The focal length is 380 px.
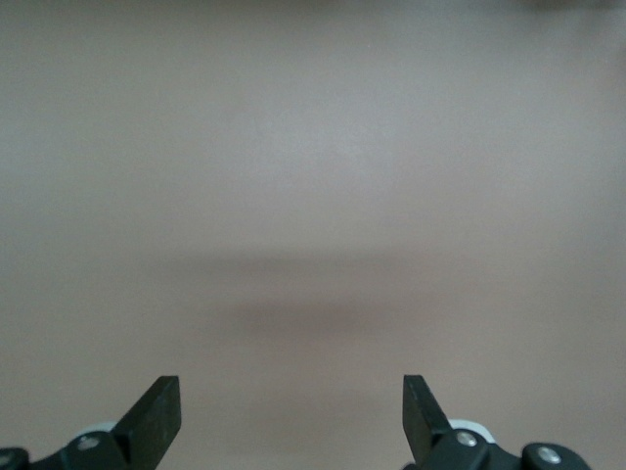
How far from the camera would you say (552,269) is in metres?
0.56

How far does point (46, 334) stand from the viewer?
1.847 feet

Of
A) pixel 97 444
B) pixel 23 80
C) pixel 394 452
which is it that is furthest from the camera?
pixel 394 452

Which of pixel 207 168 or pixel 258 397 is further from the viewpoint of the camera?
pixel 258 397

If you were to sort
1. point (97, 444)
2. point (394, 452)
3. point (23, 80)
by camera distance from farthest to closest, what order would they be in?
point (394, 452), point (23, 80), point (97, 444)

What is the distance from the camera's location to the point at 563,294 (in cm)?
56.9

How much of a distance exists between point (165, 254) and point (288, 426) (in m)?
0.33

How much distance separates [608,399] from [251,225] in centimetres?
61.7

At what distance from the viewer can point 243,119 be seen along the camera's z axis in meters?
0.53

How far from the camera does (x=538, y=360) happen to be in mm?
581

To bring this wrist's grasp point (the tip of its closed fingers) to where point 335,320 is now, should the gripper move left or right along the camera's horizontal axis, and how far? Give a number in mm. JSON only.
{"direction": "right", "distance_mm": 39}

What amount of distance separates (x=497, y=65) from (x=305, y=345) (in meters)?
0.49

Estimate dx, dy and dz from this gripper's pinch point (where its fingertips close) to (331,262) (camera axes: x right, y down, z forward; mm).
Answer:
(32, -28, 394)

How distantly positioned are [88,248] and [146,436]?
510mm

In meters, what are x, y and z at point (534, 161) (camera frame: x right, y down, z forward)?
(0.314, -0.112, 0.542)

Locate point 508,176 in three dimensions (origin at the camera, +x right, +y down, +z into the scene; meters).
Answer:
(0.277, -0.090, 0.544)

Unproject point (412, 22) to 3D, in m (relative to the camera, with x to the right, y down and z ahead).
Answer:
(0.131, -0.296, 0.513)

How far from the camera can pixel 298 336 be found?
0.57m

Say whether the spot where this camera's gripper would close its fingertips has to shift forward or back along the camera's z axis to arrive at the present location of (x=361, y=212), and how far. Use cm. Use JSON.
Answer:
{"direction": "forward", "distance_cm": 38.4}

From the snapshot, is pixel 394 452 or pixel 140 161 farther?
pixel 394 452

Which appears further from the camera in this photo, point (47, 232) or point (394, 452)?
point (394, 452)

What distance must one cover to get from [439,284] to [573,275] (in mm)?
204

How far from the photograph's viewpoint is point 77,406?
577mm

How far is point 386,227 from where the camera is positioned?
55.2 centimetres

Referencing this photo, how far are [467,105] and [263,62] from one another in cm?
28.9

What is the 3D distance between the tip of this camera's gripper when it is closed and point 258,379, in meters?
0.45

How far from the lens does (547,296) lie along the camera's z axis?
1.865ft
